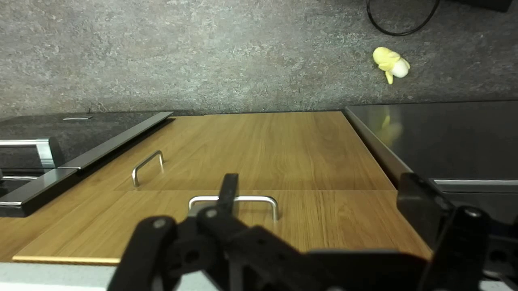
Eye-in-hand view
**Which would the camera see as farther away: the yellow toy or the metal bar handle at [47, 146]?**
The yellow toy, by depth.

**Taking depth into account, what's the distance between the yellow toy at [393, 64] and the metal bar handle at [47, 146]? Round it.**
Around 93 centimeters.

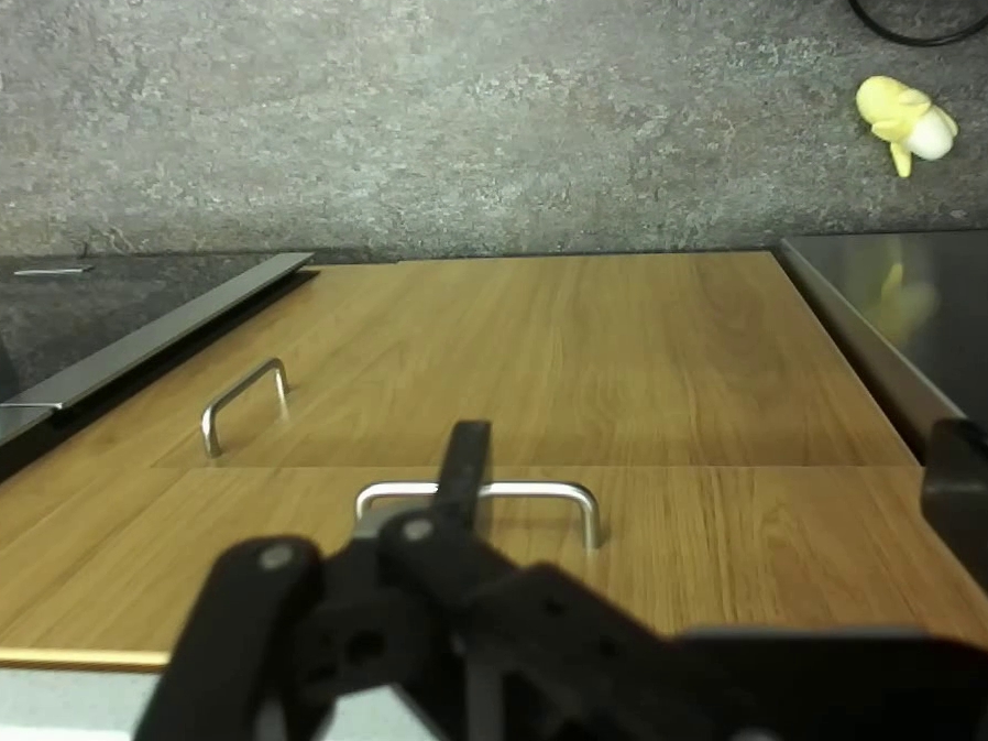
**Which would the camera see as farther away: the yellow toy or the handle at [270, 364]?**
The yellow toy, by depth.

**Taking depth into account, what's the distance between the handle at [270, 364] and the yellow toy at [911, 122]? Round it.**
Around 75 centimeters.

